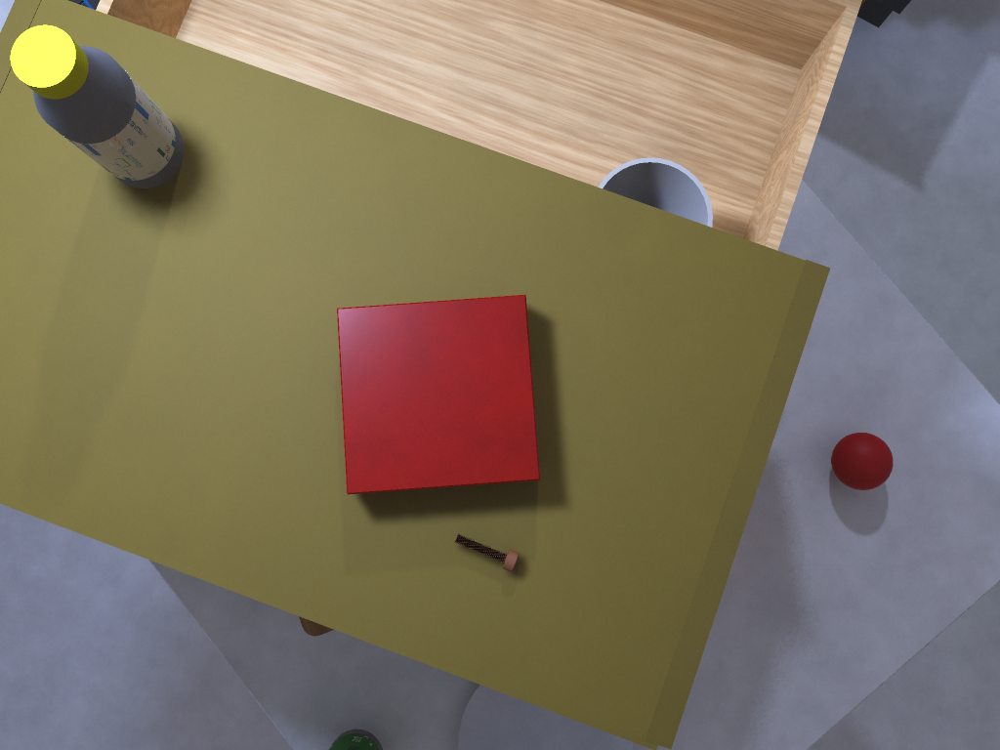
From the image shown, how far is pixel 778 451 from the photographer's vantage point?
935 mm

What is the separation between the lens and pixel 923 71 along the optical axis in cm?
169.0

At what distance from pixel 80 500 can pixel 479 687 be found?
19.38 inches

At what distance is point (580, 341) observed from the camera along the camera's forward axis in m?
0.529

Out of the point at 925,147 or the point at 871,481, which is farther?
the point at 925,147

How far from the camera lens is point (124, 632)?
1576 millimetres

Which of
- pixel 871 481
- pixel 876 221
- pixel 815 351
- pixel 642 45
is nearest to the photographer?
pixel 642 45

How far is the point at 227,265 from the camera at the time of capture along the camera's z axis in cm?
53.4

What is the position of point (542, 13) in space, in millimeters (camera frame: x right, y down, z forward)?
(32, -271, 689)

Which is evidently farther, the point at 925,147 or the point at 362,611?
the point at 925,147

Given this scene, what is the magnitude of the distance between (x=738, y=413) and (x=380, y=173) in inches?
9.85

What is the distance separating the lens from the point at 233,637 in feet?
3.000

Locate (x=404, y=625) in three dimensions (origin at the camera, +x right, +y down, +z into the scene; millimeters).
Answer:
(-53, 139, 511)

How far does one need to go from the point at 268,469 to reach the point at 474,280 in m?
0.159

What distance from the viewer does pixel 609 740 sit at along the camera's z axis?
89.3cm

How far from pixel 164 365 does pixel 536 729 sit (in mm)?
561

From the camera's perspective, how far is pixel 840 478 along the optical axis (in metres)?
0.901
